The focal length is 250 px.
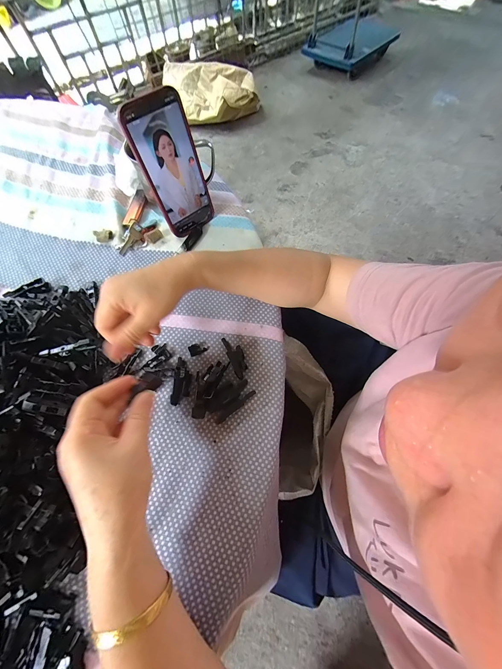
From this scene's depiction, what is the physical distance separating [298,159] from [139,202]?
175.3 cm

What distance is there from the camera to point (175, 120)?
30.0 cm

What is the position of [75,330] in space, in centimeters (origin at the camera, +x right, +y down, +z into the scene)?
(-21.6, -0.5, 31.0)

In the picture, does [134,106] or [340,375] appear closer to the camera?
[134,106]

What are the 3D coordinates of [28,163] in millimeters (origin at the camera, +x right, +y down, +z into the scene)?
(-412, -316, 467)

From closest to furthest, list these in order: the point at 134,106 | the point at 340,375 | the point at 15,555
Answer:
the point at 15,555
the point at 134,106
the point at 340,375

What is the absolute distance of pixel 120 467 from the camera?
0.18 m

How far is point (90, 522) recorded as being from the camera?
168 millimetres

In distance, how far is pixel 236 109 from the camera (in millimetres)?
1761

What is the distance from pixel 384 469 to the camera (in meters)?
0.29

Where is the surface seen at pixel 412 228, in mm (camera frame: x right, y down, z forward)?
(962, -629, 1503)

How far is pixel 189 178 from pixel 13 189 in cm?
34.5

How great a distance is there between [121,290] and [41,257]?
0.26 meters

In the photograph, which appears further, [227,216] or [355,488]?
[227,216]

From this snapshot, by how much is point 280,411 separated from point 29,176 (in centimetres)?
59.7

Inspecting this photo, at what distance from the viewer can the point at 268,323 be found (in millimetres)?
338

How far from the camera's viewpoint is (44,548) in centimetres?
22.2

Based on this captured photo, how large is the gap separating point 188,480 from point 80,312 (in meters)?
0.24

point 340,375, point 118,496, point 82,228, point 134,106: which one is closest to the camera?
point 118,496

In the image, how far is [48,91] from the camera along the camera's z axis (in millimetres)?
1610

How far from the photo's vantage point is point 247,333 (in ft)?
1.09

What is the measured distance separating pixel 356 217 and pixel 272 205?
1.683ft

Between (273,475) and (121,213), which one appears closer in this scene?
(273,475)
